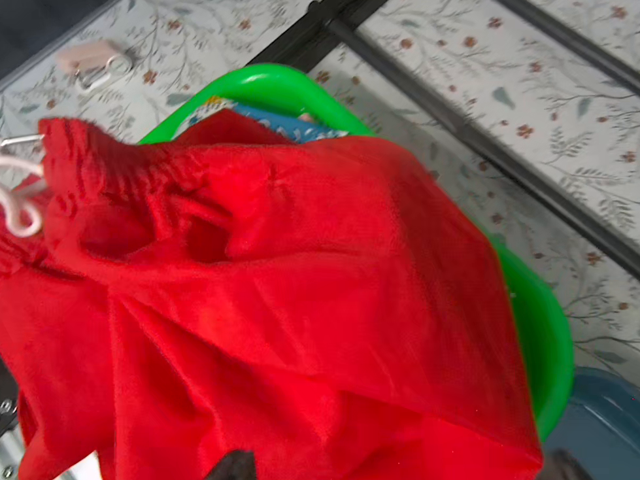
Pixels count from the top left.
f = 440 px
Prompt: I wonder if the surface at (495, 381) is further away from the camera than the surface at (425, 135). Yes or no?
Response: No.

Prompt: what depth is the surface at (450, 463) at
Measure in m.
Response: 0.239

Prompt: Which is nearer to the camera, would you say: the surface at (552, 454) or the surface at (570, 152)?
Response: surface at (552, 454)

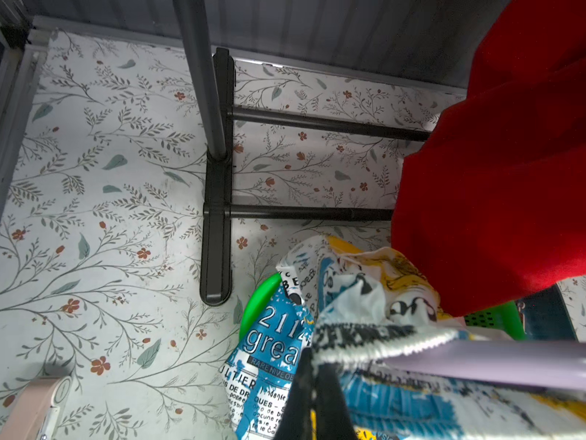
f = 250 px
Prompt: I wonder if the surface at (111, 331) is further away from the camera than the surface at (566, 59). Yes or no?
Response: Yes.

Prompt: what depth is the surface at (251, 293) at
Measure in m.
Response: 0.356

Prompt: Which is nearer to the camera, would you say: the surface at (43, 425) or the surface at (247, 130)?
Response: surface at (43, 425)

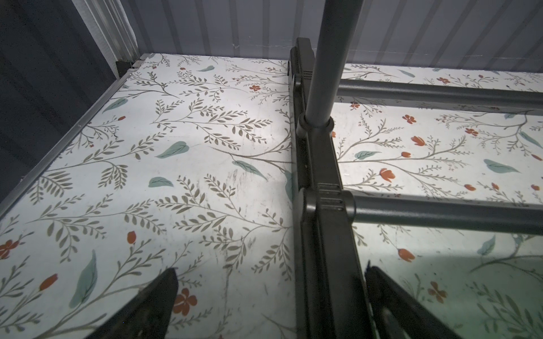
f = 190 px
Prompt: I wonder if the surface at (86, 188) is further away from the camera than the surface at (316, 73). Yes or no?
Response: Yes.

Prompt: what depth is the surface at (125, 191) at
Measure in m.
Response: 0.167

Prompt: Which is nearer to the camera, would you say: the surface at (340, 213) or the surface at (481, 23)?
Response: surface at (340, 213)

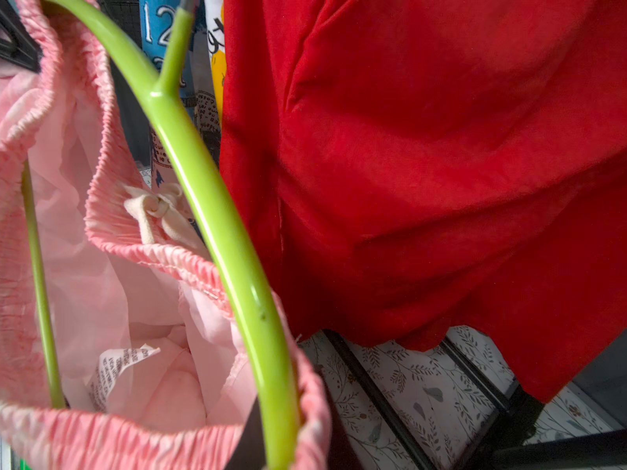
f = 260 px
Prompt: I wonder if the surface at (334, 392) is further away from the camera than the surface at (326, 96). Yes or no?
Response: Yes.

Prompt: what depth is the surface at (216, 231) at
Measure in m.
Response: 0.063

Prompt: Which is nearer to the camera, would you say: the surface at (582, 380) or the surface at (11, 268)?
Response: surface at (11, 268)

